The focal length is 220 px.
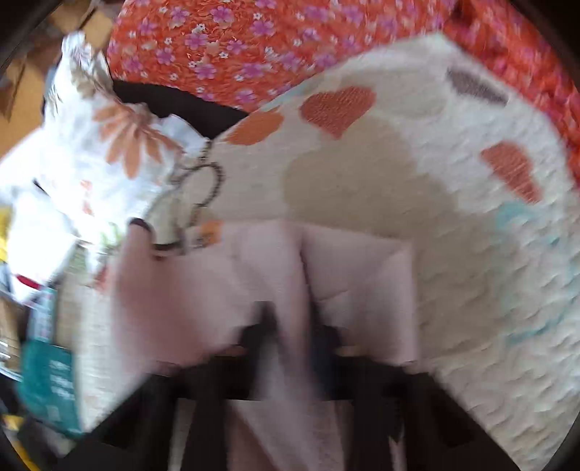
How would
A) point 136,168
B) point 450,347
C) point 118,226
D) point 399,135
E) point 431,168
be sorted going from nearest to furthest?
point 450,347 → point 431,168 → point 399,135 → point 136,168 → point 118,226

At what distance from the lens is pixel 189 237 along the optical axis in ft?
0.73

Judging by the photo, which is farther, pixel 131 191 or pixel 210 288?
pixel 131 191

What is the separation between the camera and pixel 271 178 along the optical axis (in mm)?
208

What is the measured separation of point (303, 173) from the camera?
0.631 ft

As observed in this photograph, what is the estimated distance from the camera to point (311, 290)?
127 mm

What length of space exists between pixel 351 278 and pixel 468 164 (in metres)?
0.13

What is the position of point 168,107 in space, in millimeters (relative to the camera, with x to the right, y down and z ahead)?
(-203, -220, 290)

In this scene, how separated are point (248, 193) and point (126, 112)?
0.26m

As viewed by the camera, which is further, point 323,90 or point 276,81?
point 276,81

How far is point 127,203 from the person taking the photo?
311 millimetres

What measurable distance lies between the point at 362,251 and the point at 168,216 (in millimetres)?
283

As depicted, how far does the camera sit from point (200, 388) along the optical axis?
0.171ft

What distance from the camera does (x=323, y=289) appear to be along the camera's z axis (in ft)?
0.41

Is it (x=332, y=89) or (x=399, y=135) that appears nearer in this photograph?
(x=399, y=135)

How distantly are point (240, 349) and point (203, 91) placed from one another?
0.38m

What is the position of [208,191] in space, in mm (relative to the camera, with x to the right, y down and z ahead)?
(-100, -55, 256)

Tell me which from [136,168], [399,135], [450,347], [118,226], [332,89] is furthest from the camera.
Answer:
[118,226]

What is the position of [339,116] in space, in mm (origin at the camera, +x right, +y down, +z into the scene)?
(50, -120, 199)

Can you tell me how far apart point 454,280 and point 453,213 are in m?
0.05

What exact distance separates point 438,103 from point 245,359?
0.815ft

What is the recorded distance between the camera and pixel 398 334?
0.09m

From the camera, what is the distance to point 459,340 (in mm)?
93
